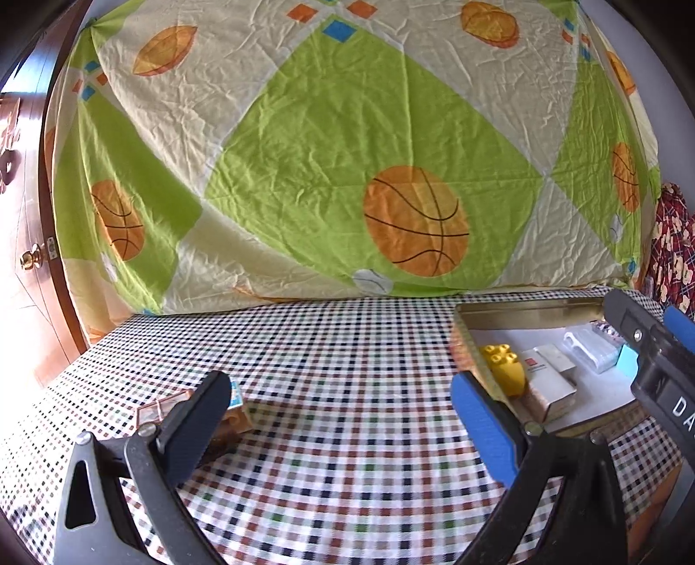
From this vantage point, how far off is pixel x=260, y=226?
around 36.6 cm
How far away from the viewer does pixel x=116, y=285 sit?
around 40.2 cm
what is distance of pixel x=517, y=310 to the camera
around 27.7 cm
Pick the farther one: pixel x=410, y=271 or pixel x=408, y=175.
pixel x=410, y=271
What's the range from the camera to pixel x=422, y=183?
around 32.6 cm
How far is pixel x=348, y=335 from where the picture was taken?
around 34.2 cm
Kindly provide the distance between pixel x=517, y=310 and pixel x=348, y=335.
around 22.2 cm
